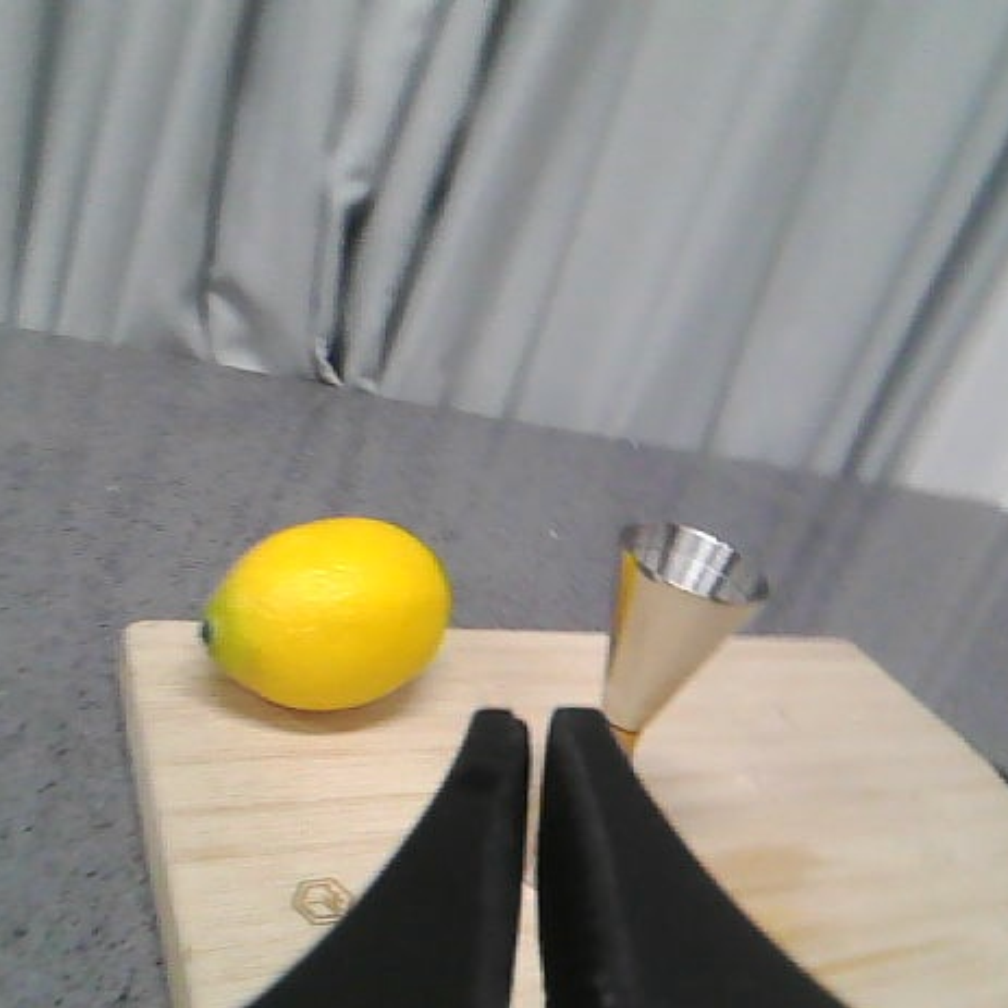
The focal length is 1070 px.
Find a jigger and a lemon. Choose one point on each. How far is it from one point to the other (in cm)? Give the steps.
Jigger: at (662, 582), depth: about 29.6 cm
Lemon: at (329, 615), depth: about 34.8 cm
Offset across the image: about 10.3 cm
Depth offset = 34.8 - 29.6 = 5.2 cm
Total distance = sqrt(offset across the image^2 + depth offset^2) = sqrt(10.3^2 + 5.2^2) = 11.5 cm
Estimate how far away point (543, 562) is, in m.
0.599
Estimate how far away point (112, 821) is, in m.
0.329
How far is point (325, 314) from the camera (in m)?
0.708
